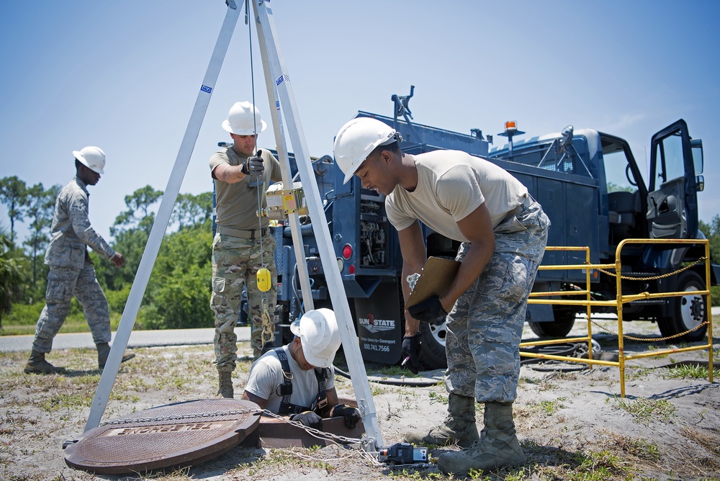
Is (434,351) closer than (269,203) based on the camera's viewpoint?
No

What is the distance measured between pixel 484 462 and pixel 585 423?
120cm

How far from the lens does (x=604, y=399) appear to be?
4.46 meters

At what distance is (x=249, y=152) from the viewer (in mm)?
4621

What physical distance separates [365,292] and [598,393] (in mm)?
2364

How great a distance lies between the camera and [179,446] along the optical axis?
2803mm

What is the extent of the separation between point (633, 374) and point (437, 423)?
2731 mm

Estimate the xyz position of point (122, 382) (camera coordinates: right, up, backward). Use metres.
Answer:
(-2.26, -1.36, -5.48)

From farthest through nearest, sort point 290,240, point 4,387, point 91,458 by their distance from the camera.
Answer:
point 290,240, point 4,387, point 91,458

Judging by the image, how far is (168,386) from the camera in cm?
542

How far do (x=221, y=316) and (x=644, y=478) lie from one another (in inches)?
119

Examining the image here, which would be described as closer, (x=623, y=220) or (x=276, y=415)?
(x=276, y=415)

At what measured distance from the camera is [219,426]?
2949 millimetres

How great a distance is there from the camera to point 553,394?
4.86m

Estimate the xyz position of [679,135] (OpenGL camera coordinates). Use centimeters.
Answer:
(462, 152, -830)

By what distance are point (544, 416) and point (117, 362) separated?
9.09ft

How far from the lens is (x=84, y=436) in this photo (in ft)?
10.0

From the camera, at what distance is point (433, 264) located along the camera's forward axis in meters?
2.81

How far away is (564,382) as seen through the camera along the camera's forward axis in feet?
17.8

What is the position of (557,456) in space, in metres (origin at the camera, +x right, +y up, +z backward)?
(1.04, -1.14, -3.03)

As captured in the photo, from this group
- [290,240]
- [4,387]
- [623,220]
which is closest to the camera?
[4,387]

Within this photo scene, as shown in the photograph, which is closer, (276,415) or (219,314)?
(276,415)

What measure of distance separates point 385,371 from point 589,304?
2.15m
